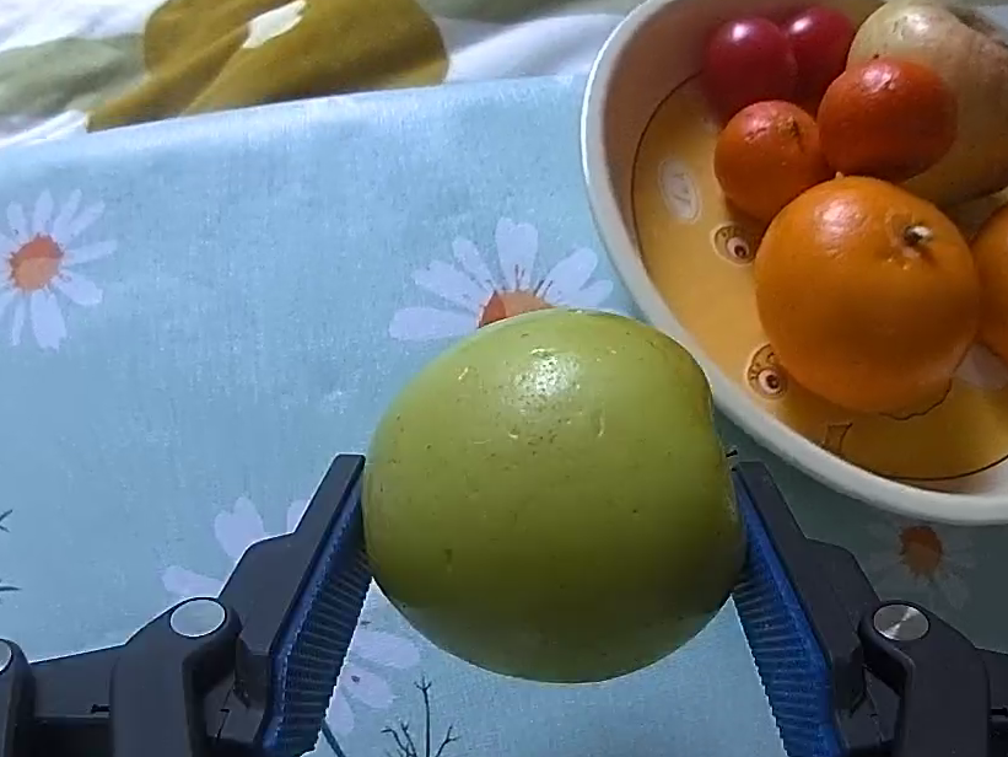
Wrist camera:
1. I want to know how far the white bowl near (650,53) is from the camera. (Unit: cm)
22.9
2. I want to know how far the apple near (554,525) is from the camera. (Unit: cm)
8.9
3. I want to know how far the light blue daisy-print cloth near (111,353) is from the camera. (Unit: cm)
17.8
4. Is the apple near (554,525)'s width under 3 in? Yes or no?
Yes
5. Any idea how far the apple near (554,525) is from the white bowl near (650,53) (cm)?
17.6
